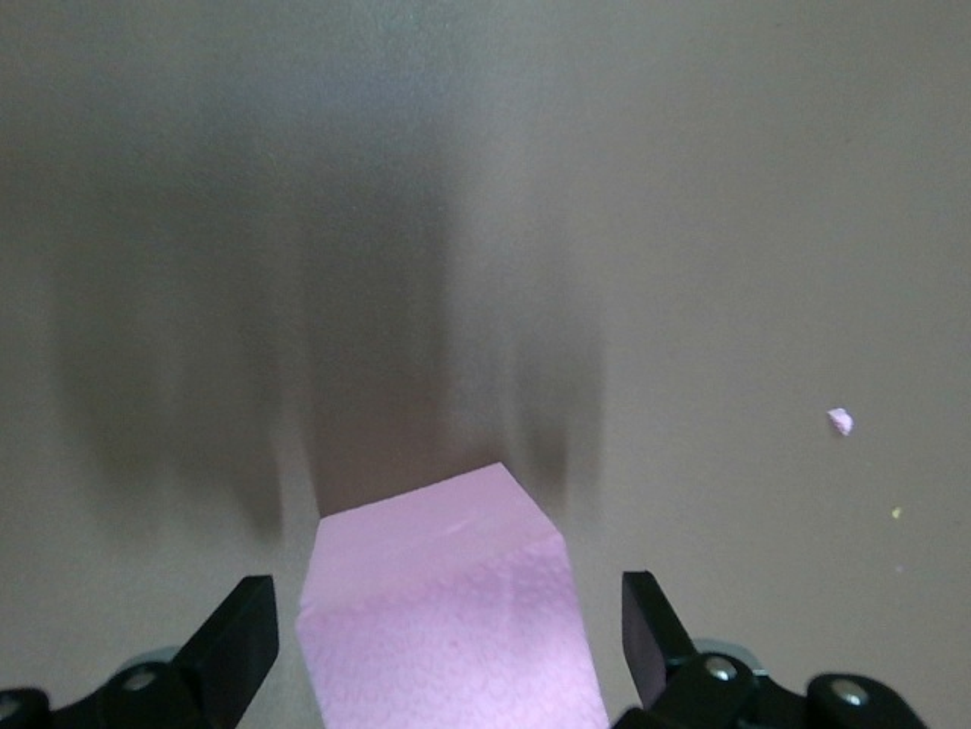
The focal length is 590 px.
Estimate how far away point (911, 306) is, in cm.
22.0
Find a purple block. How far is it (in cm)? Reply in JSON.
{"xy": [440, 618], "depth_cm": 12.5}
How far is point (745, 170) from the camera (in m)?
0.201
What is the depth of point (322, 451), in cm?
17.8
